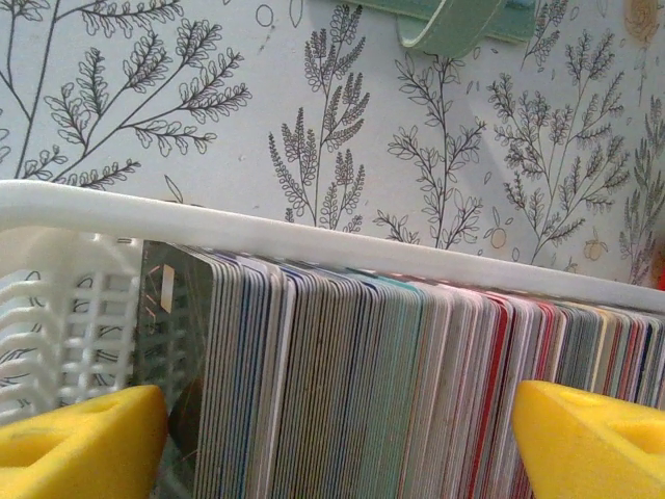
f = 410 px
Please determine how far apart the point at (564, 101) and the credit cards at (396, 385) are. Answer in metres.
Answer: 0.163 m
So is the credit cards at (396, 385) further from the camera than 0.04 m, would you say? Write 1 for yes and 0 for no.
Answer: 1
Report the point-to-point distance between the point at (77, 152) and the point at (22, 362). Answer in metres.
Answer: 0.061 m
